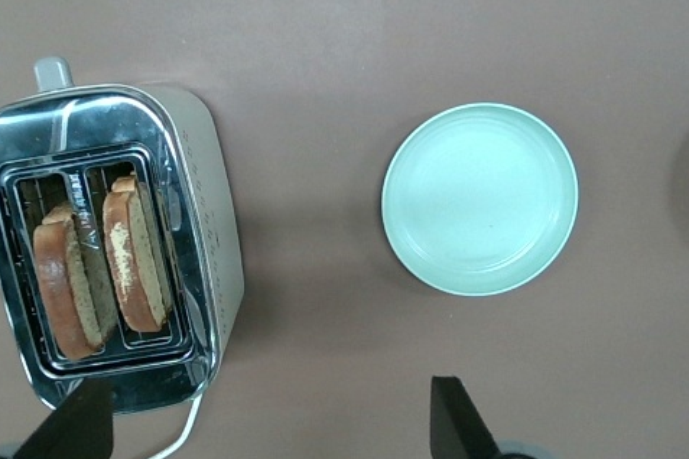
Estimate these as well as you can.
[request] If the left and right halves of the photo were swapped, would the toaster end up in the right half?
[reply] yes
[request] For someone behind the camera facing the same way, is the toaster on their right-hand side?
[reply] no
